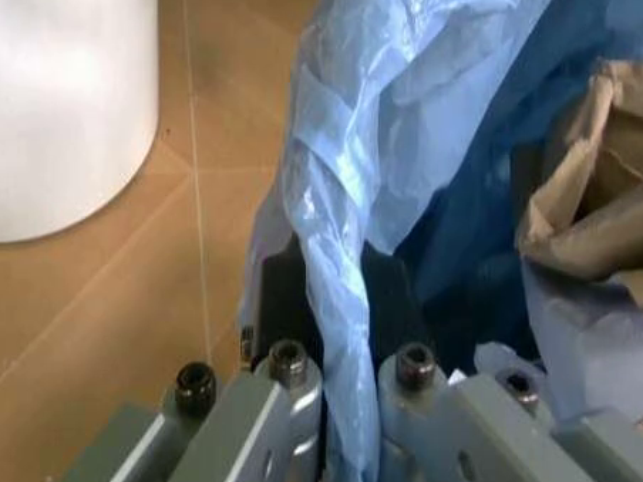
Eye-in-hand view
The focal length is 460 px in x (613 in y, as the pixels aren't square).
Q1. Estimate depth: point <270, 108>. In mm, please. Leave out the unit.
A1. 676

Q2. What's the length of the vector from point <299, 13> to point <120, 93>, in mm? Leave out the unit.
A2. 427

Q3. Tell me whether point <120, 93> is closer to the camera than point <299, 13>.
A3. yep

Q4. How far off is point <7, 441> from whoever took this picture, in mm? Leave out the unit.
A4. 394

